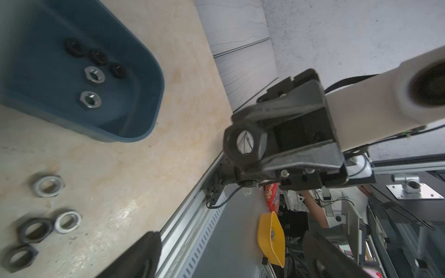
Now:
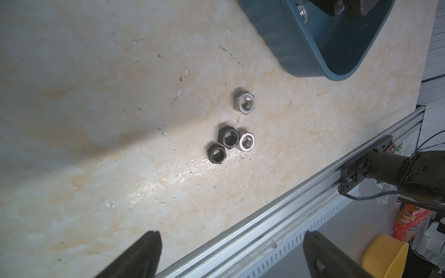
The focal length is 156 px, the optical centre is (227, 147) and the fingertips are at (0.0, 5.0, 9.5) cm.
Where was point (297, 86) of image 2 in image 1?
[122, 147]
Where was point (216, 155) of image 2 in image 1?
[21, 259]
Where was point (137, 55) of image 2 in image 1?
out of view
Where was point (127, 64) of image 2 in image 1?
out of view
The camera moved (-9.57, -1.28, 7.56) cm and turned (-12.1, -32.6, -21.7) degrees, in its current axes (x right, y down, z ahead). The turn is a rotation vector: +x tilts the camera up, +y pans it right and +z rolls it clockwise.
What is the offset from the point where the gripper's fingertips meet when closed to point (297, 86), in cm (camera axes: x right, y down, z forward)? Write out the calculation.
Same point in image 1: (122, 147)
Lens distortion: small
Without the rotation = (122, 147) rotated by (12.1, 32.6, 21.7) degrees = (232, 98)
Shift in x = 232 - 297 = -65 px
Pixels from centre = 232 - 227 = 5 px
Depth = (focal length · move right - pixels from centre · move ahead) / shift = (156 · (-9.57) - 5 · 7.56) / (-65) = (-1492.92 - 37.8) / (-65) = -1530.72 / (-65) = 23.5 cm
Right of the camera ≈ 10.5 cm
Down from the camera ≈ -8.5 cm
From the fingertips = (right, down, depth) - fingertips = (10.5, -8.5, 23.5) - (0.0, 5.0, 9.5) = (10.5, -13.5, 14.0) cm
Between the fingers? no
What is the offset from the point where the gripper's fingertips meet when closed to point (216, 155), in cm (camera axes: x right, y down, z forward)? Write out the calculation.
Same point in image 1: (21, 259)
Lens distortion: small
Without the rotation = (21, 259) rotated by (12.1, 32.6, 21.7) degrees = (164, 150)
Shift in x = 164 - 216 = -52 px
Pixels from centre = 164 - 227 = -63 px
Depth = (focal length · move right - pixels from centre · move ahead) / shift = (156 · (-9.57) - (-63) · 7.56) / (-52) = (-1492.92 - (-476.28)) / (-52) = -1016.64 / (-52) = 19.6 cm
Right of the camera = (x - centre x) · depth / focal length = (216 - 227) · 19.6 / 156 = -1.4 cm
Down from the camera = (y - centre y) · depth / focal length = (155 - 147) · 19.6 / 156 = 1.0 cm
From the fingertips = (right, down, depth) - fingertips = (-1.4, 1.0, 19.6) - (0.0, 5.0, 9.5) = (-1.4, -4.0, 10.1) cm
Between the fingers? no
